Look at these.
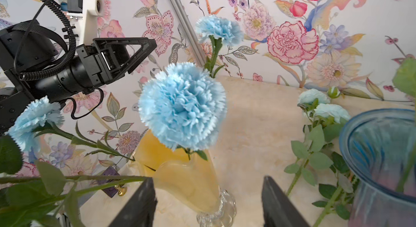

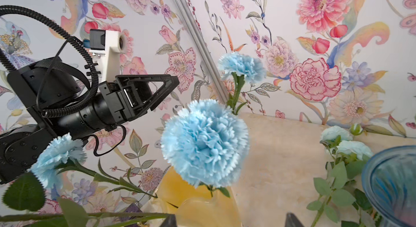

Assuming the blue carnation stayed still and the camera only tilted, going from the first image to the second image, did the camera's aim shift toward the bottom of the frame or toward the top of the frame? Toward the top of the frame.
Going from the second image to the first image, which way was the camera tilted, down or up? Down.
